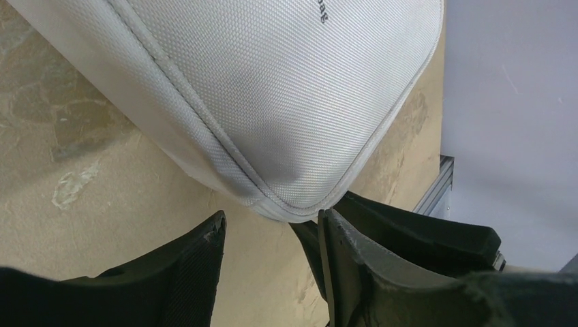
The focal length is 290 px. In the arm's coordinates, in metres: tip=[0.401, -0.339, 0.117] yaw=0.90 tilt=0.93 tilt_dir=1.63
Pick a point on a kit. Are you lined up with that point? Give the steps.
Kit: pixel (273, 103)
Where the gripper would land if lowered vertically: (263, 208)
Error right in the picture ≈ 0.006 m
Error up in the picture ≈ 0.056 m
Picture right, in the arm's axes = (cos(yaw), sin(yaw)) = (cos(0.90), sin(0.90)) = (0.622, 0.783)
Picture up, in the arm's axes = (-sin(yaw), cos(yaw)) = (-0.783, 0.622)
Move = error right × picture right + error up × picture up = 0.006 × (0.622, 0.783) + 0.056 × (-0.783, 0.622) = (-0.040, 0.040) m
New position = tip + move = (0.401, -0.339) + (-0.040, 0.040) = (0.361, -0.299) m
Distance to move = √((-0.040)² + 0.040²) = 0.057 m
Lined up (within 0.02 m)? 0.057 ≥ 0.02, so no
